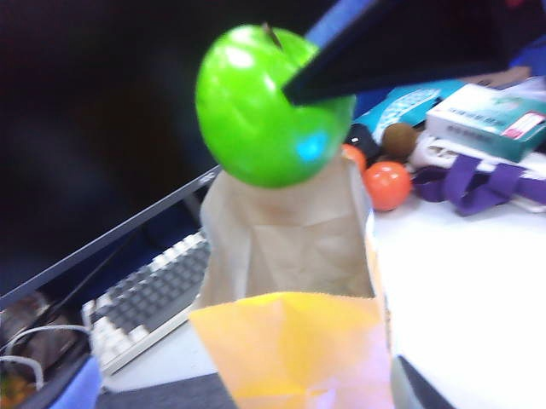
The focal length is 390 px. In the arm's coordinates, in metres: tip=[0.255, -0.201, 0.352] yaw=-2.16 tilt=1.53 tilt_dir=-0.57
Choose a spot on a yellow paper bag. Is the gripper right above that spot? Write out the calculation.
Yellow paper bag: at (290, 342)
Spot straight below the gripper: below the picture
Gap right in the picture ≈ -0.020 m
Gap up in the picture ≈ 0.075 m
Picture right, in the arm's axes = (cos(yaw), sin(yaw)) = (cos(-2.16), sin(-2.16)) = (-0.556, -0.831)
Picture up, in the arm's axes = (-sin(yaw), cos(yaw)) = (0.831, -0.556)
Move = gap right × picture right + gap up × picture up = -0.020 × (-0.556, -0.831) + 0.075 × (0.831, -0.556) = (0.073, -0.025) m
New position = tip + move = (0.255, -0.201) + (0.073, -0.025) = (0.328, -0.226) m
Distance to move = √(0.073² + (-0.025)²) = 0.077 m
Lined up (within 0.02 m)? 0.077 ≥ 0.02, so no
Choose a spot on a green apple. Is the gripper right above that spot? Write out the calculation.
Green apple: at (259, 107)
Spot straight below the gripper: below the picture
Gap right in the picture ≈ 0.011 m
Gap up in the picture ≈ 0.102 m
Picture right, in the arm's axes = (cos(yaw), sin(yaw)) = (cos(-2.16), sin(-2.16)) = (-0.556, -0.831)
Picture up, in the arm's axes = (-sin(yaw), cos(yaw)) = (0.831, -0.556)
Move = gap right × picture right + gap up × picture up = 0.011 × (-0.556, -0.831) + 0.102 × (0.831, -0.556) = (0.079, -0.066) m
New position = tip + move = (0.255, -0.201) + (0.079, -0.066) = (0.334, -0.267) m
Distance to move = √(0.079² + (-0.066)²) = 0.103 m
Lined up (within 0.02 m)? 0.103 ≥ 0.02, so no
